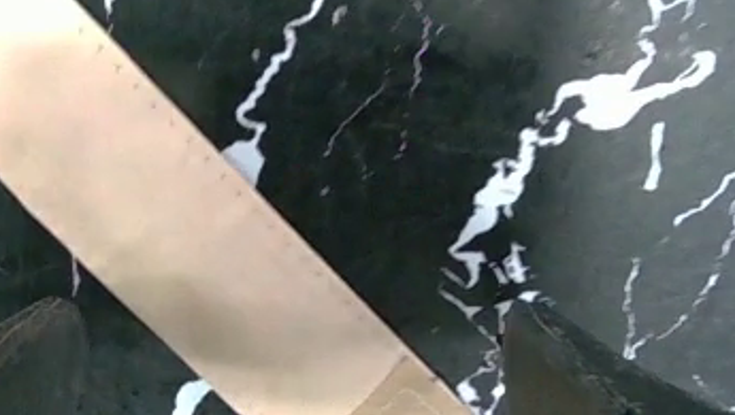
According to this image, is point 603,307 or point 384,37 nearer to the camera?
point 384,37

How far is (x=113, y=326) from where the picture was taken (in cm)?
16.0

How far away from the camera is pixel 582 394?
10.5 centimetres

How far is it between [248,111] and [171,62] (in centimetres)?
1.3

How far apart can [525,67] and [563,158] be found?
0.017m

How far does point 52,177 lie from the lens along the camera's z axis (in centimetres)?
14.5

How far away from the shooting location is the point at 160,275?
0.154 metres

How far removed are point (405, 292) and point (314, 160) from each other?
29 mm

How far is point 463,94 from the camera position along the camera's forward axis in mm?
139

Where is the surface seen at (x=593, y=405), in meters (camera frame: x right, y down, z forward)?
(0.024, 0.021, 0.101)

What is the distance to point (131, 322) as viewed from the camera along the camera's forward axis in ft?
0.522

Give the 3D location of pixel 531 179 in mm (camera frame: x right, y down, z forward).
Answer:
(25, -4, 146)

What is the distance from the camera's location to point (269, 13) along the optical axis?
0.434ft

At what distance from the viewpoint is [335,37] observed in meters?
0.134

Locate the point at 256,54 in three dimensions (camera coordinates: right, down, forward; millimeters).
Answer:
(-16, -22, 135)

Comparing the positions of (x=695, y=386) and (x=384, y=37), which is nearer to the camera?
(x=384, y=37)

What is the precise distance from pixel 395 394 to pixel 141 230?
5.4cm

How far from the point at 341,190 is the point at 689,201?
5.5 cm

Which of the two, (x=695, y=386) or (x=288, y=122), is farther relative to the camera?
(x=695, y=386)

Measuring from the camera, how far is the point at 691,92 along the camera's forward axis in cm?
13.8

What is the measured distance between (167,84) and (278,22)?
0.019m
